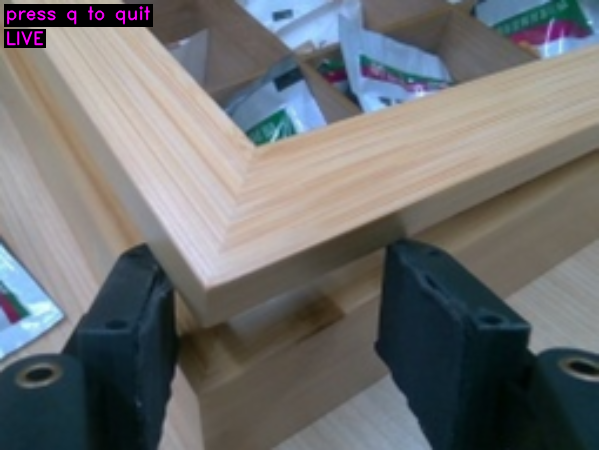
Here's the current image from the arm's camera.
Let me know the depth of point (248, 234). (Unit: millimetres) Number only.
82
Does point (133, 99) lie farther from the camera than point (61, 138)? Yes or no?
No
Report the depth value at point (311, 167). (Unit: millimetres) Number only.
94
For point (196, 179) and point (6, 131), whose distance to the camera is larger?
point (6, 131)
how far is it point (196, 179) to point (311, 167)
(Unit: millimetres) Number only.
21
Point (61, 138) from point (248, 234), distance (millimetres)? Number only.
72
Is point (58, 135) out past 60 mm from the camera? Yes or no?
Yes
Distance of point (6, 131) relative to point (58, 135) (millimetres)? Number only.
144
